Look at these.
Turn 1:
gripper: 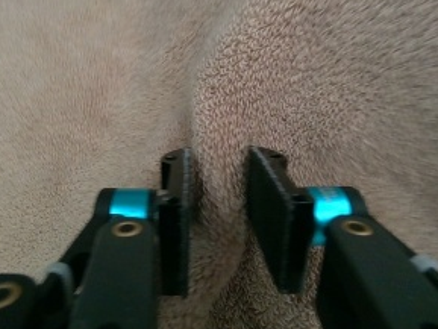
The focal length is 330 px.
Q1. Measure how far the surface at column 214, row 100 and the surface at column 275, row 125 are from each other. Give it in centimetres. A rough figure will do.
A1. ~3 centimeters

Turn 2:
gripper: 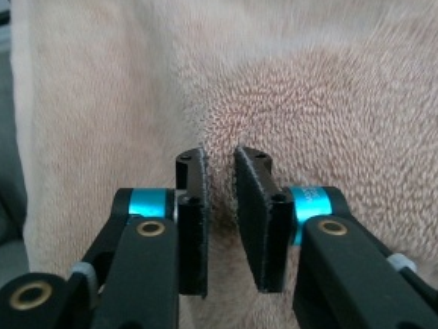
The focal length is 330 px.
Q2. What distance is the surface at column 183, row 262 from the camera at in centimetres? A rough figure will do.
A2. Estimated at 8 centimeters.

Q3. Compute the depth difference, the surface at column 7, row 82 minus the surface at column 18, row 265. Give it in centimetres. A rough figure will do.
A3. 5 centimeters behind.

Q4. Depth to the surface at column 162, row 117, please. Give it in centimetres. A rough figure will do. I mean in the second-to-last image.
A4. Roughly 16 centimeters from the viewpoint.

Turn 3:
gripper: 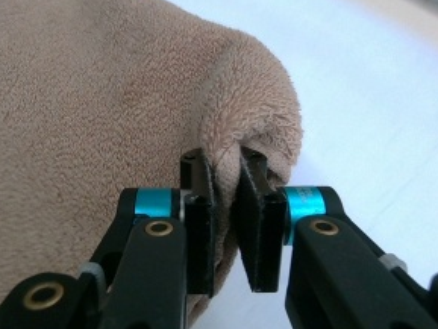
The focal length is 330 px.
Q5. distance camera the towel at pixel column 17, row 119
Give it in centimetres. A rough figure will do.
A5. Around 18 centimeters.

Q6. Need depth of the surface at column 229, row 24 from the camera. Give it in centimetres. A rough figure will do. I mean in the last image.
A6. Looks like 25 centimeters.

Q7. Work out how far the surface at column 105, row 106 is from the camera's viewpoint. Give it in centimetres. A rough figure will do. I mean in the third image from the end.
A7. Somewhere near 16 centimeters.

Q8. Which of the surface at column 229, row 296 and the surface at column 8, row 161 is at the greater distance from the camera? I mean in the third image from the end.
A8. The surface at column 8, row 161 is farther.

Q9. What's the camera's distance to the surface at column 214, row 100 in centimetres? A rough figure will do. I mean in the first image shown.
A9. About 13 centimeters.

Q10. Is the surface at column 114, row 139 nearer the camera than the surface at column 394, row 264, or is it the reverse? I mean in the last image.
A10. The surface at column 394, row 264, it seems.

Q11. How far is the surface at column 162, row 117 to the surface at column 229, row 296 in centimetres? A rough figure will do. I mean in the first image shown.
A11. The distance is about 9 centimeters.

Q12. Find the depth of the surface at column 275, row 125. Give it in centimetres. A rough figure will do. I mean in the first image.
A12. 13 centimeters, roughly.

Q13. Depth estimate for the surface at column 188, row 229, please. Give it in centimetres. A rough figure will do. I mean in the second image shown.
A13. Roughly 8 centimeters.

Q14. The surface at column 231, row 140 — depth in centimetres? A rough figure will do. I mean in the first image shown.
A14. About 13 centimeters from the camera.

